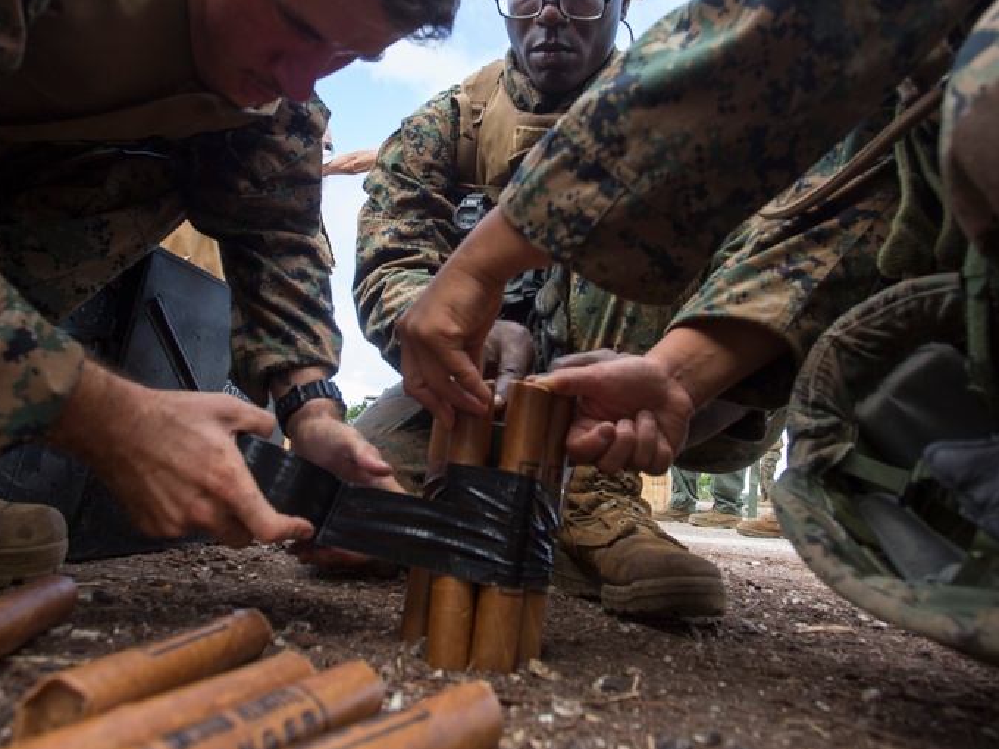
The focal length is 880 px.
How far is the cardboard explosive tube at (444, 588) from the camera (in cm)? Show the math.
Edges: (472, 413), (446, 670)
True size ≈ 17.3 cm
Size in pixels = √((472 − 446)² + (670 − 413)²) = 258 px
Distance from the camera = focal length × true size / size in pixels = 880 × 17.3 / 258 = 59.0 cm
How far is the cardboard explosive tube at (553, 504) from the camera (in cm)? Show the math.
Edges: (564, 396), (528, 663)
True size ≈ 19.4 cm
Size in pixels = √((564 − 528)² + (663 − 396)²) = 269 px
Distance from the camera = focal length × true size / size in pixels = 880 × 19.4 / 269 = 63.5 cm
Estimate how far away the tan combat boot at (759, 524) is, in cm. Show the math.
Edges: (735, 528), (781, 528)
True size ≈ 15.1 cm
Size in pixels = 781 − 735 = 46 px
Distance from the camera = focal length × true size / size in pixels = 880 × 15.1 / 46 = 288.9 cm
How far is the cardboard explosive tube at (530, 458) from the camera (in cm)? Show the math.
Edges: (543, 386), (501, 672)
True size ≈ 20.1 cm
Size in pixels = √((543 − 501)² + (672 − 386)²) = 289 px
Distance from the camera = focal length × true size / size in pixels = 880 × 20.1 / 289 = 61.2 cm
